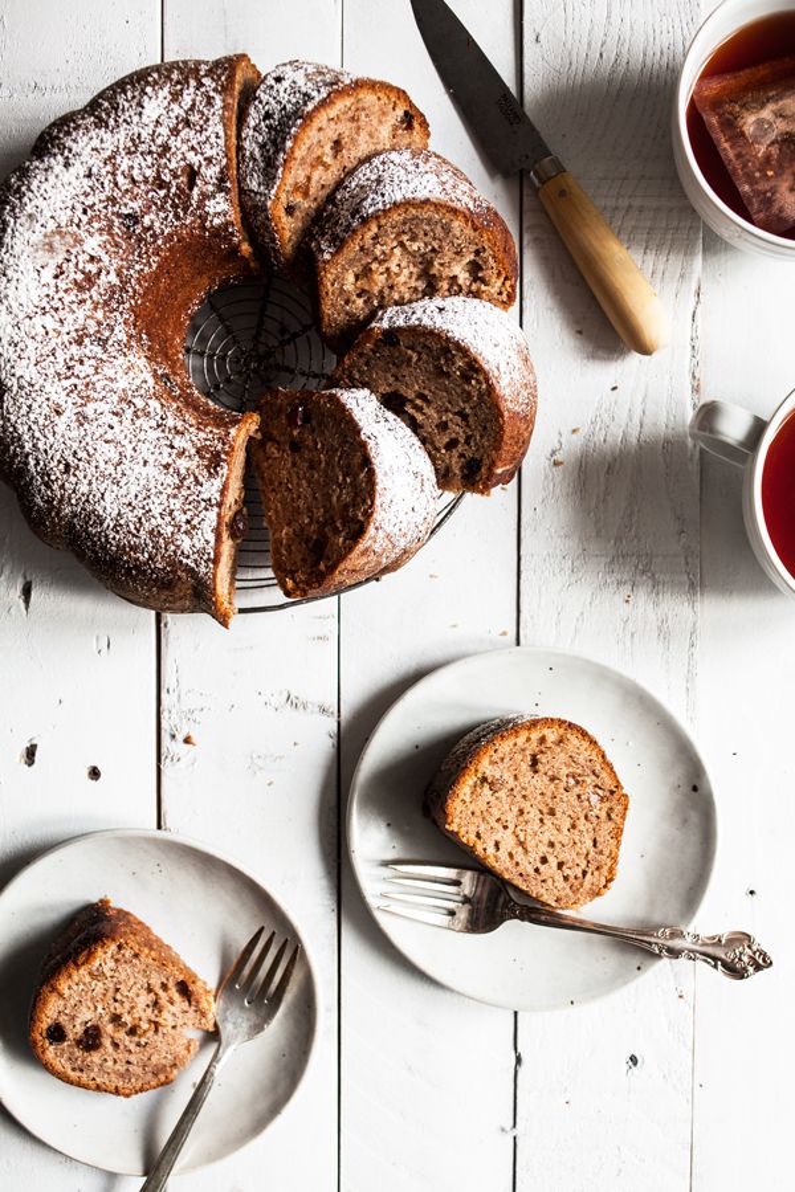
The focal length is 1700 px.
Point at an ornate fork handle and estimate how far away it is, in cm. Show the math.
Pixel: (664, 942)
Endpoints: (510, 910), (770, 963)
Apparent span = √((770 - 510)² + (963 - 910)²) = 265 px
Real span ≈ 11.7 cm
Depth = focal length × real span / apparent span = 1700 × 11.7 / 265 = 75.1 cm
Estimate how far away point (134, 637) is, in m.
0.758
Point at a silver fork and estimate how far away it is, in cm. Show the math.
Pixel: (500, 907)
Endpoints: (388, 884), (770, 963)
Apparent span = √((770 - 388)² + (963 - 884)²) = 390 px
Real span ≈ 17.2 cm
Depth = focal length × real span / apparent span = 1700 × 17.2 / 390 = 75.0 cm
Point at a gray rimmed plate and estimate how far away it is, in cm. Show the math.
Pixel: (645, 841)
Endpoints: (380, 725), (690, 918)
Apparent span = √((690 - 380)² + (918 - 725)²) = 365 px
Real span ≈ 16.3 cm
Depth = focal length × real span / apparent span = 1700 × 16.3 / 365 = 75.9 cm
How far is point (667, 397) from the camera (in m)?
0.764
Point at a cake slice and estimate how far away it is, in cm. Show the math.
Pixel: (338, 488)
Endpoints: (317, 392), (359, 580)
Apparent span = √((359 - 317)² + (580 - 392)²) = 193 px
Real span ≈ 7.8 cm
Depth = focal length × real span / apparent span = 1700 × 7.8 / 193 = 68.7 cm
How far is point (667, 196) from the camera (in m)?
0.756
